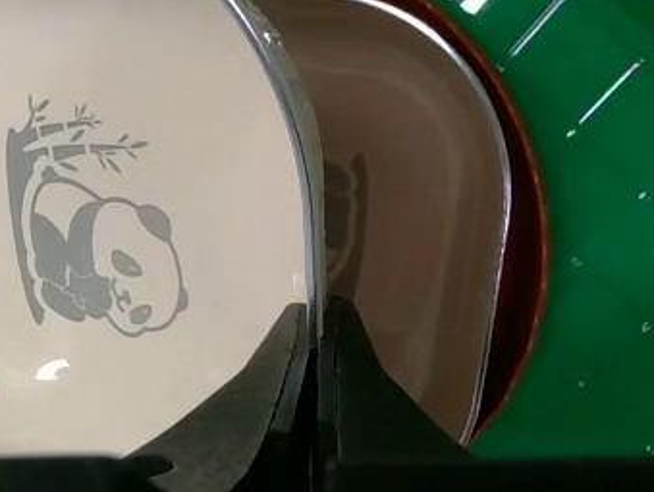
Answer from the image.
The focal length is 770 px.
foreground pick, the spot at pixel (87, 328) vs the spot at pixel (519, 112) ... The spot at pixel (87, 328)
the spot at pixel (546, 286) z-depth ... 20.4cm
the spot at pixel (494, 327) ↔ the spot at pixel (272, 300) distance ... 8.1cm
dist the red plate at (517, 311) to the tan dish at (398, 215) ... 4.3cm
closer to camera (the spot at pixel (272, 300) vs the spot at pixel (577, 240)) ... The spot at pixel (272, 300)
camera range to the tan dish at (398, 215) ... 22.0cm
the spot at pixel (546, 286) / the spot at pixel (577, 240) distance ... 2.1cm
